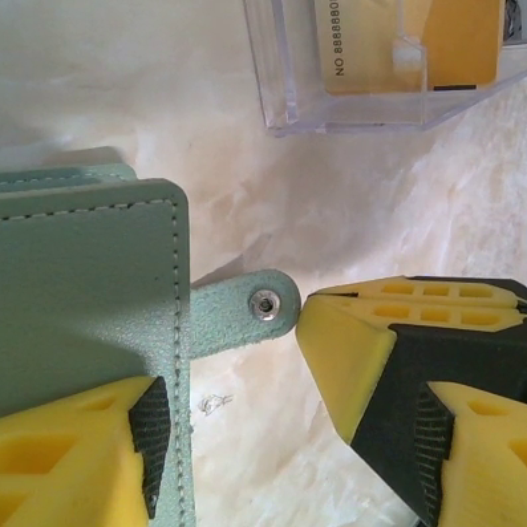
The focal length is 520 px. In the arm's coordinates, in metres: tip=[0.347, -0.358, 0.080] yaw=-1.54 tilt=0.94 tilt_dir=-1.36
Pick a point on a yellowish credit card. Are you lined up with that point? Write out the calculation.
Yellowish credit card: at (444, 7)
Going straight down, the gripper lands at: (91, 306)
Error right in the image ≈ 0.091 m
Error up in the image ≈ 0.073 m
Image right, in the arm's axes = (cos(yaw), sin(yaw)) = (cos(-1.54), sin(-1.54)) = (0.031, -1.000)
Image up, in the arm's axes = (-sin(yaw), cos(yaw)) = (1.000, 0.031)
Move = error right * image right + error up * image up = 0.091 * (0.031, -1.000) + 0.073 * (1.000, 0.031) = (0.076, -0.089) m
Goal = tip + move = (0.347, -0.358) + (0.076, -0.089) = (0.423, -0.447) m
Distance to move = sqrt(0.076^2 + (-0.089)^2) = 0.117 m
Lined up (within 0.02 m)? 0.117 >= 0.02, so no
